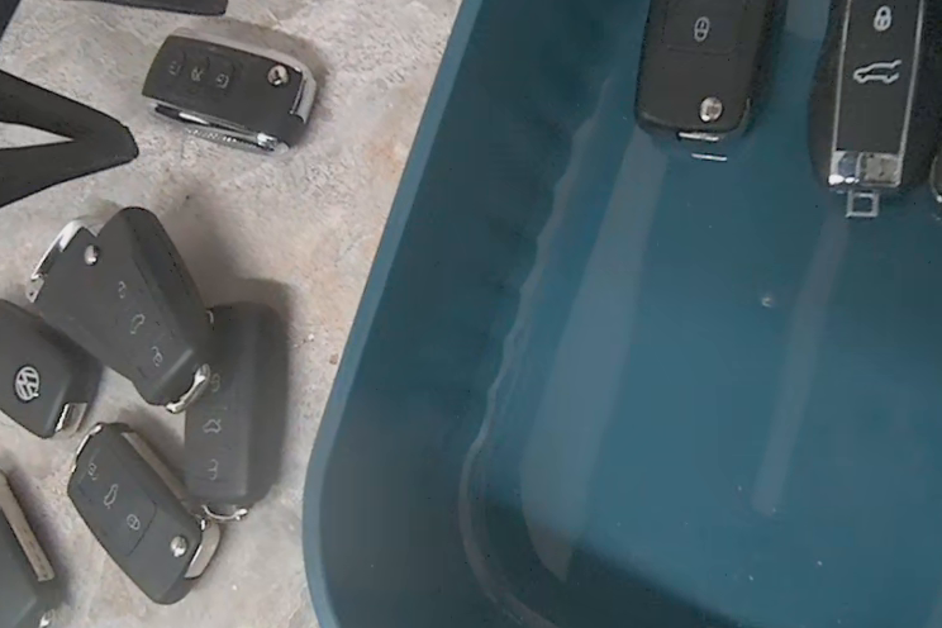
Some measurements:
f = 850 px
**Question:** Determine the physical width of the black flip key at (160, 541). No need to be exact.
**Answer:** 4 centimetres

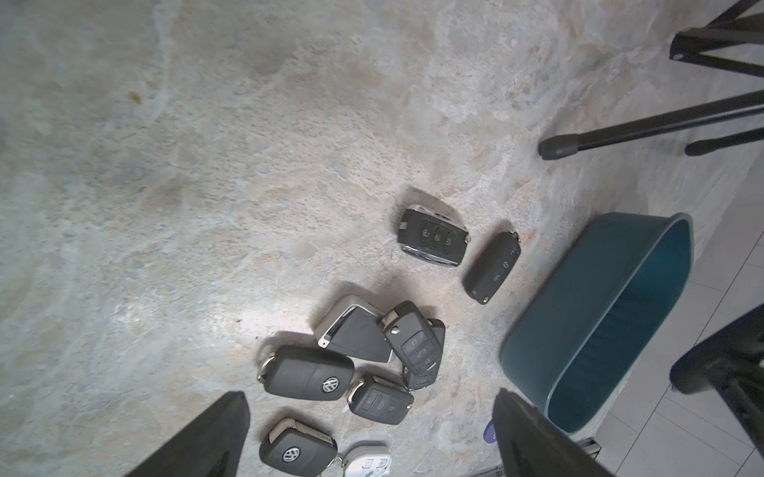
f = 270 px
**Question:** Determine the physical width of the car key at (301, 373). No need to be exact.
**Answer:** 3 centimetres

